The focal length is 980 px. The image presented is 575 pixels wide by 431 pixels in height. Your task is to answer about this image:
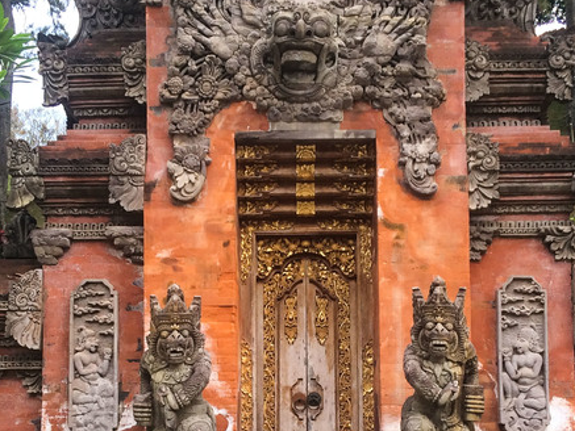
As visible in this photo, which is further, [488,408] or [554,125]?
[554,125]

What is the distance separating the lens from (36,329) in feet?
24.8

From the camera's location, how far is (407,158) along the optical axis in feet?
23.9

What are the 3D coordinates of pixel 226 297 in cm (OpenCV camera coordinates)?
(-44, 61, 714)

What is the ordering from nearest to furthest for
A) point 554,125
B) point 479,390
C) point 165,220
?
point 479,390 → point 165,220 → point 554,125

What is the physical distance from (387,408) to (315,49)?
8.78 ft

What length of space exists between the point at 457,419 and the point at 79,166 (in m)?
3.57

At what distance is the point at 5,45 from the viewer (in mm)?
8844

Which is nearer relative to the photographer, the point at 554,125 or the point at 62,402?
the point at 62,402

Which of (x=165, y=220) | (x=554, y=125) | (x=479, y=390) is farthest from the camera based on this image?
(x=554, y=125)

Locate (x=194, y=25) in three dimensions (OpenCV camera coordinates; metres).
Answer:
(-0.70, -1.42, 7.49)

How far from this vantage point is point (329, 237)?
7.74 metres

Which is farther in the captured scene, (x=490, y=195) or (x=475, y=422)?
(x=490, y=195)

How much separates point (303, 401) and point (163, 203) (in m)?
1.86

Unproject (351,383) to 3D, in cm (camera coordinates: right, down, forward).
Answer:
(50, 130, 747)

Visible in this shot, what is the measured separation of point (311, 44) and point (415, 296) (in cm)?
211

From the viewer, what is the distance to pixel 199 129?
738cm

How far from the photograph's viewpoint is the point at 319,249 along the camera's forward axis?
7.74 metres

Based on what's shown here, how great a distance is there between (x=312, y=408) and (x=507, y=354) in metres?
1.54

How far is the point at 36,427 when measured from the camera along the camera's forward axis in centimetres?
758

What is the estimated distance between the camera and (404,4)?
24.6ft

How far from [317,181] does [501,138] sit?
1.51 meters

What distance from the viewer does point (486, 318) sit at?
7.46 m
